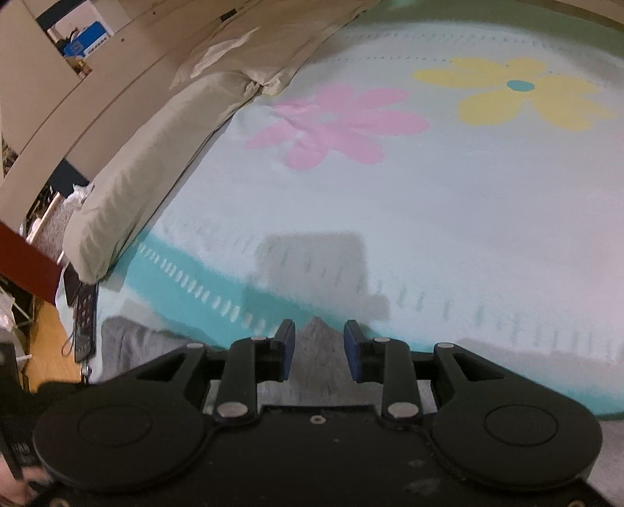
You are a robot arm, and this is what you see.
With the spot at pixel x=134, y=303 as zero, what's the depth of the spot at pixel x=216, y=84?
Around 4.7 inches, I think.

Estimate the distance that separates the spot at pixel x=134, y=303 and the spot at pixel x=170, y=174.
Roughly 9.5 inches in a straight line.

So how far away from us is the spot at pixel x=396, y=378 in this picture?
Somewhere near 2.7 inches.

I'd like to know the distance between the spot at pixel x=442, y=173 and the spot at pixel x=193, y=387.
approx 12.0 inches

